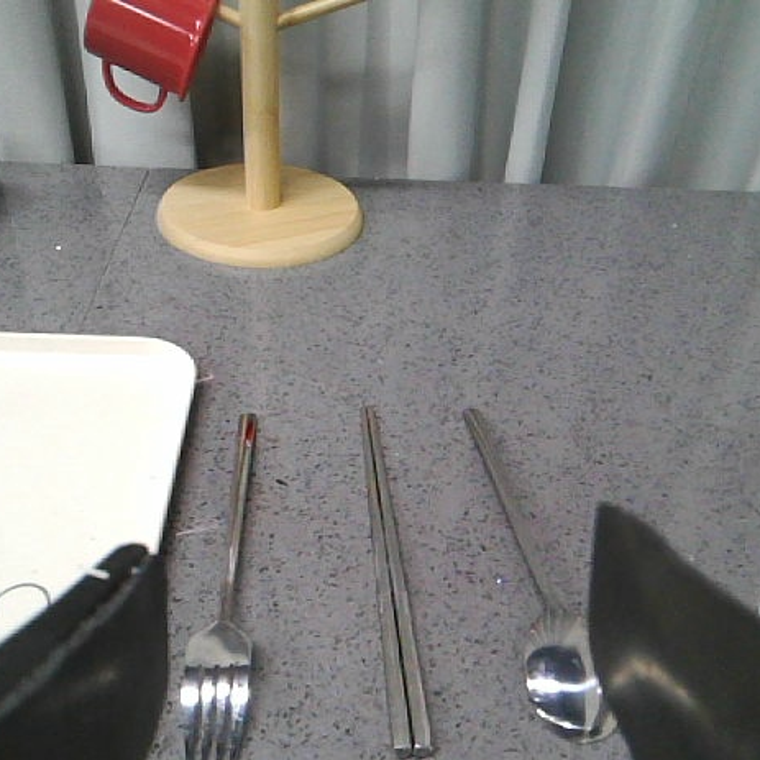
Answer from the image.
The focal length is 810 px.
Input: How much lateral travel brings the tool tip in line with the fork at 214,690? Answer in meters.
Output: left 0.059
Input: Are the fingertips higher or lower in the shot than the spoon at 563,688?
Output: higher
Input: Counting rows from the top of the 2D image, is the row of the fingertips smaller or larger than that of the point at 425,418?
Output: larger
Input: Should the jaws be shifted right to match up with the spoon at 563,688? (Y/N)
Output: Y
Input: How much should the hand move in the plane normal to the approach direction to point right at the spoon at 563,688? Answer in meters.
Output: right 0.069, down 0.146
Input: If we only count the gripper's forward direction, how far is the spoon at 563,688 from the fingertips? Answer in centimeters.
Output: 14.7
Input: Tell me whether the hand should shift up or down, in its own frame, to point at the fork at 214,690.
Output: down
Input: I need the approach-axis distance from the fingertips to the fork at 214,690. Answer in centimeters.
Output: 13.6
